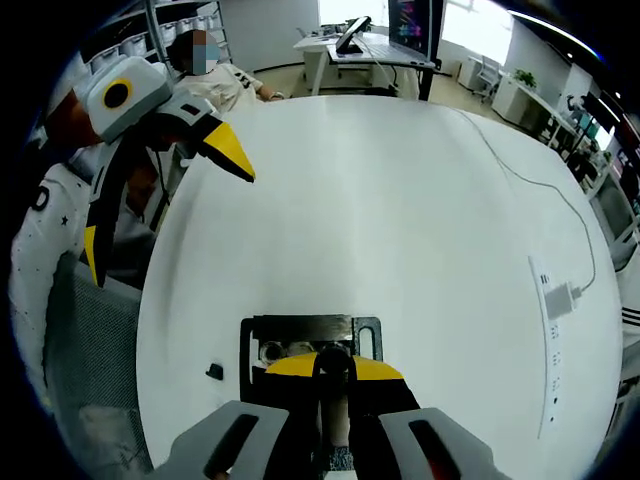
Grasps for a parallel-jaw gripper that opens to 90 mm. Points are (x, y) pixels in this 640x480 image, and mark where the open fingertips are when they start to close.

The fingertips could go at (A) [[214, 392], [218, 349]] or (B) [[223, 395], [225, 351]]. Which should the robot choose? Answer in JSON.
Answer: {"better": "A", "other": "slips"}

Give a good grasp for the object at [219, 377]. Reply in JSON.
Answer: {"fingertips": [[212, 353], [220, 389]]}

